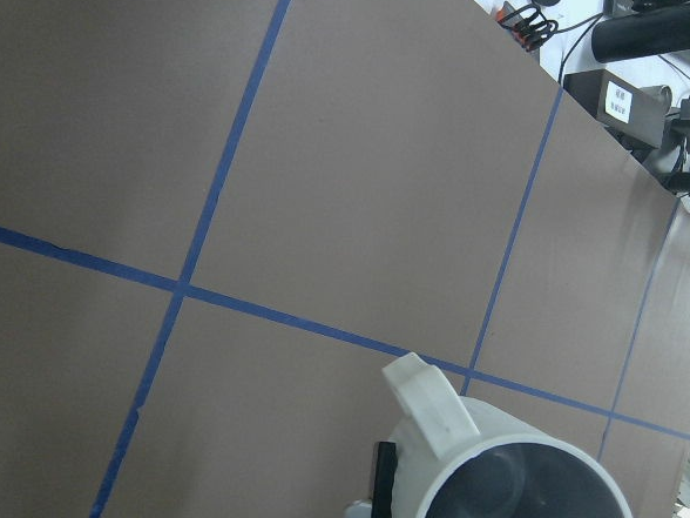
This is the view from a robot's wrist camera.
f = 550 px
1. Need to know if pixel (640, 119) is further from the camera than pixel (160, 485).
yes
2. Let me know the depth of pixel (189, 248). Report lengths in cm. Tell me briefly.
About 45.1 cm from the camera.
3. I'd like to know the distance between pixel (189, 248) and pixel (649, 329). Report lengths in cm. Tell me briefly.
Somewhere around 86.4 cm.
4. In this photo, does pixel (379, 270) lie less than 30 cm from the point the shot was taken from?
no
5. what is distance between pixel (640, 119) and pixel (70, 11)
Report lengths in cm. Tell me briefly.
Looks like 88.9 cm.
6. Is pixel (24, 329) nearer than 20 cm to the camera or not?
no
